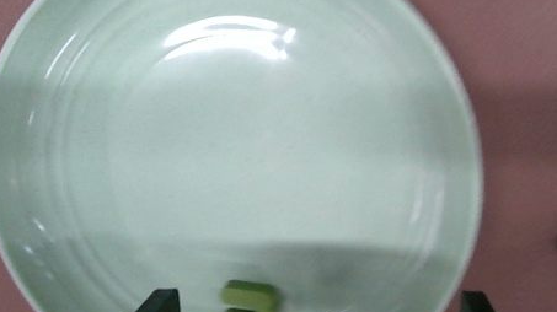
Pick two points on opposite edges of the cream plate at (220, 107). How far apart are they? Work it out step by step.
Actual size ≈ 19.6 cm
Opposite edges: (10, 36), (454, 290)
Size in the image = √((454 - 10)² + (290 - 36)²) = 512 px
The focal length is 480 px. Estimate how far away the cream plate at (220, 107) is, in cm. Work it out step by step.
Distance from the camera = focal length · actual size / size in the image = 480 · 19.6 / 512 = 18.4 cm
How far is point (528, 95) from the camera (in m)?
0.202
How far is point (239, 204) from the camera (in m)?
0.211
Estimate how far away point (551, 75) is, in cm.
20.0
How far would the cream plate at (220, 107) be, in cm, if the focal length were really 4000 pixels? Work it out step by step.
Distance from the camera = focal length · actual size / size in the image = 4000 · 19.6 / 512 = 153.1 cm
